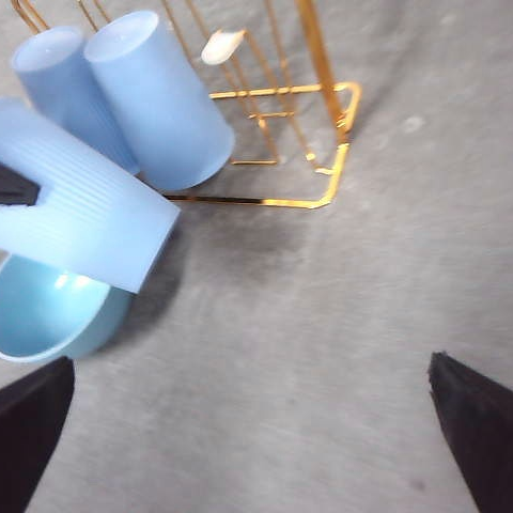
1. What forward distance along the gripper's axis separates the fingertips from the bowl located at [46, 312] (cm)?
25.7
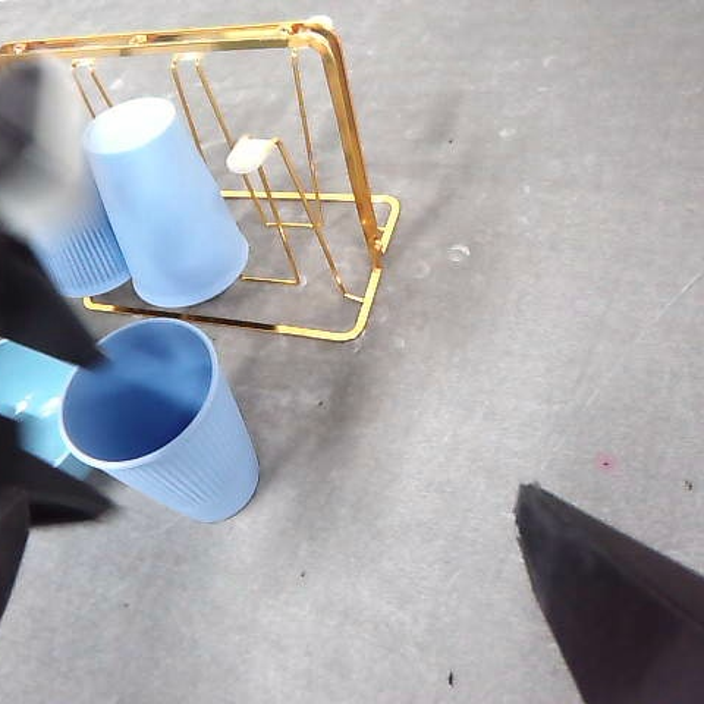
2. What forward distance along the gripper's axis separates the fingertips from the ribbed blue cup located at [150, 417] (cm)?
22.7
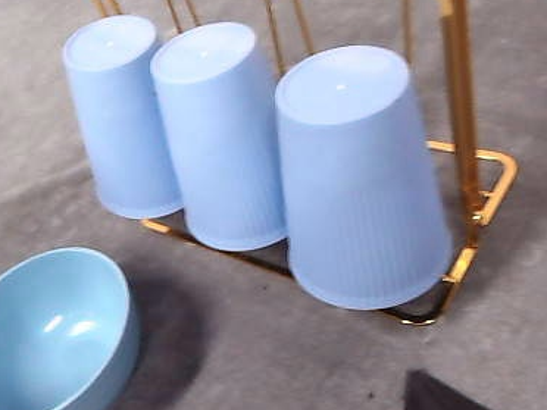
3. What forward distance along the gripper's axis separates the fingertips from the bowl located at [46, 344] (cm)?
27.8
